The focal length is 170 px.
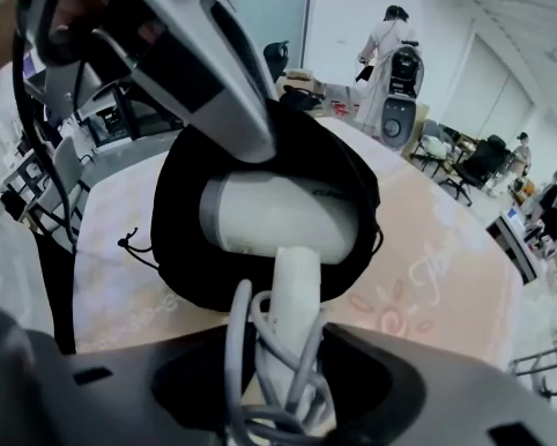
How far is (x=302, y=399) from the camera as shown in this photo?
0.063 metres

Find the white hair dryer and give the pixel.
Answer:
[280, 216]

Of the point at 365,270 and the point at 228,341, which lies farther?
the point at 365,270

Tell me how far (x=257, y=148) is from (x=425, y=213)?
1.077ft

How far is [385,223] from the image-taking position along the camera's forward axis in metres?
0.239

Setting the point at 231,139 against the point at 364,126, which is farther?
the point at 364,126

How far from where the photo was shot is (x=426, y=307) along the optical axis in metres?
0.154

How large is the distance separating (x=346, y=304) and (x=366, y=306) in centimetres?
2.4

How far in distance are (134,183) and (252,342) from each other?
1.192 feet

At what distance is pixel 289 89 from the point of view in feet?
4.705

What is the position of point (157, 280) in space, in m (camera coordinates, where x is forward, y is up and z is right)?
(0.175, -0.063, -0.140)

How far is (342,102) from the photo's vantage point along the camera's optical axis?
5.426 ft

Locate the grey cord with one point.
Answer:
(250, 343)

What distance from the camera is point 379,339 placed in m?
0.062

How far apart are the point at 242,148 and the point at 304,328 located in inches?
4.07

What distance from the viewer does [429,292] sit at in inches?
6.55

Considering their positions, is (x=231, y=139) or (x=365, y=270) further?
(x=365, y=270)

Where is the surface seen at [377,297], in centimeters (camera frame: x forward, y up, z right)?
(16.7, -8.3, 11.0)

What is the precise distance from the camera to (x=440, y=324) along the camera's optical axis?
0.139 metres
